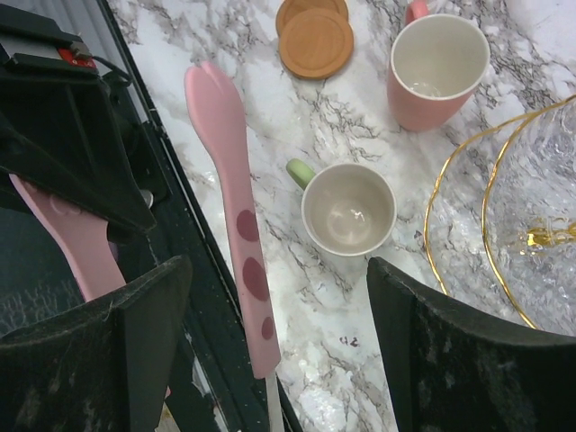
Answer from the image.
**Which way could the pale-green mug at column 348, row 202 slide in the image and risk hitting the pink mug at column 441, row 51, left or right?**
Right.

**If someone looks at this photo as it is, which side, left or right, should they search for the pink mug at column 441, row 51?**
Right.

